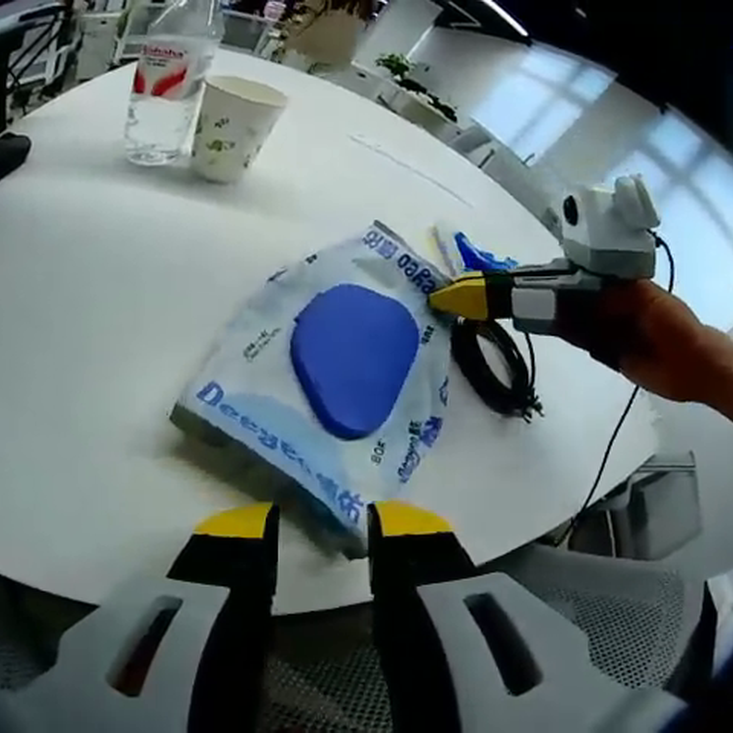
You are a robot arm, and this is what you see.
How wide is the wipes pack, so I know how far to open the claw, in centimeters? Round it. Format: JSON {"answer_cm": 14}
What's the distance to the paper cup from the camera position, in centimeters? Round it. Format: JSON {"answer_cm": 16}
